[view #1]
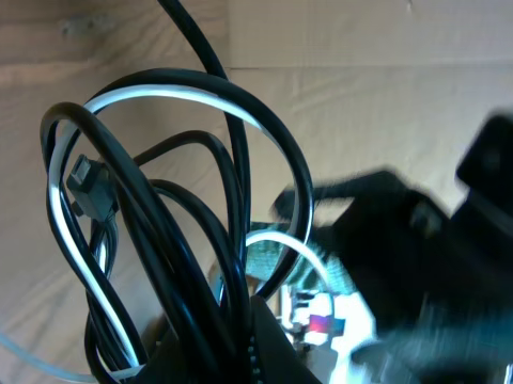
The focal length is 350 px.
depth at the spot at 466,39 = 71.1 centimetres
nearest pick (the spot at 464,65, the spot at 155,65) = the spot at 155,65
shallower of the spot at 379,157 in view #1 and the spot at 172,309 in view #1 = the spot at 172,309 in view #1
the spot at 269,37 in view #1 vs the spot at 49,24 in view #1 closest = the spot at 49,24 in view #1
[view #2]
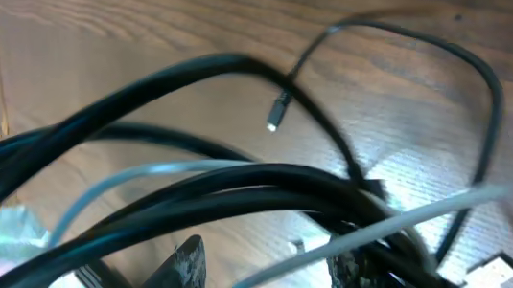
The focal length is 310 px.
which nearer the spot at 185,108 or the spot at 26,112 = the spot at 185,108
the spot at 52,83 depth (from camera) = 53.5 centimetres
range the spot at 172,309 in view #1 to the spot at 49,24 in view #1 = 30.5 centimetres
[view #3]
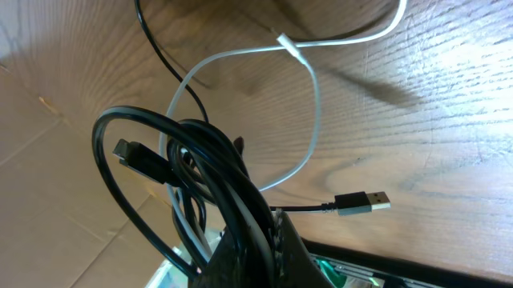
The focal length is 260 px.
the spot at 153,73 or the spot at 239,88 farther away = the spot at 153,73
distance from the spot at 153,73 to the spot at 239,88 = 13.5 centimetres
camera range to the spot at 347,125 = 21.9 centimetres
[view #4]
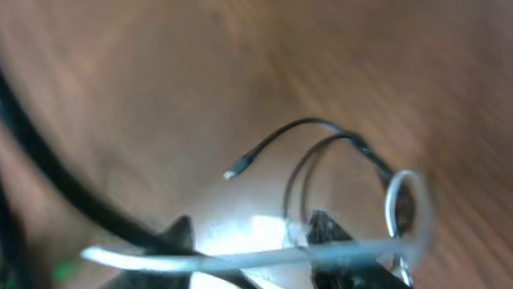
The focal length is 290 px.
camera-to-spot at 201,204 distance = 29.8 centimetres
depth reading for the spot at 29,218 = 37.7 centimetres
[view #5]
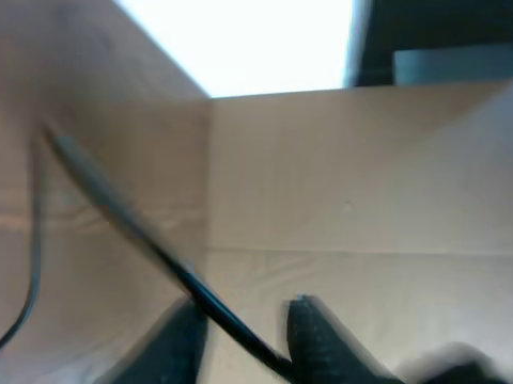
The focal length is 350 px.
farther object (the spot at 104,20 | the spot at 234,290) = the spot at 234,290
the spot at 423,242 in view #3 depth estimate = 28.7 centimetres
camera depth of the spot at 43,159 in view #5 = 38.8 centimetres
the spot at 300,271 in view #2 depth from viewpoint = 27.8 centimetres
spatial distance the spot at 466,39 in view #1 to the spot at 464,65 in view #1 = 4.8 centimetres
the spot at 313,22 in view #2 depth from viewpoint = 23.1 centimetres
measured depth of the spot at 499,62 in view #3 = 13.3 centimetres
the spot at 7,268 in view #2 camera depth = 84.5 centimetres
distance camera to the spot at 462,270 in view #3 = 29.0 centimetres
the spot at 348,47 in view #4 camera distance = 27.7 centimetres
